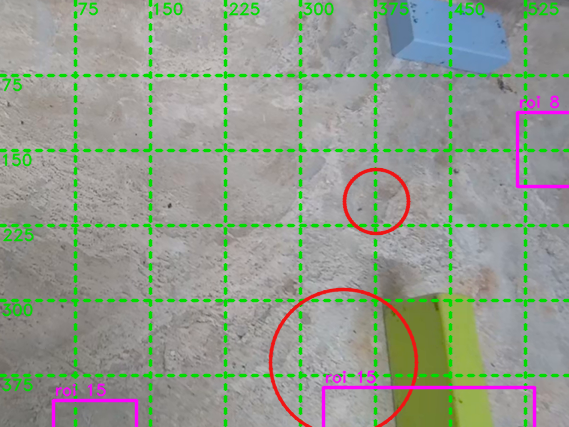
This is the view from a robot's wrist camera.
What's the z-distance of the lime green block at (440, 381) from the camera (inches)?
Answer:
8.5 inches
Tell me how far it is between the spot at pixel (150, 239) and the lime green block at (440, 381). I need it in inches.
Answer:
4.7 inches
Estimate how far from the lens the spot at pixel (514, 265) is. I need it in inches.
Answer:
11.6 inches
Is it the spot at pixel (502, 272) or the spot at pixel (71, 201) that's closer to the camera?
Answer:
The spot at pixel (71, 201)
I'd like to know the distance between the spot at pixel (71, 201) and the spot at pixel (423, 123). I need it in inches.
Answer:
7.6 inches
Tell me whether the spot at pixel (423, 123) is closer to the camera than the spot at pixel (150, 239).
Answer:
Nope
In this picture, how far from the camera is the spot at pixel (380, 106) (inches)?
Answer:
11.2 inches
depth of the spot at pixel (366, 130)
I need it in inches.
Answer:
10.8 inches
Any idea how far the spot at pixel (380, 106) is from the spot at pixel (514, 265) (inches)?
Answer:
3.8 inches
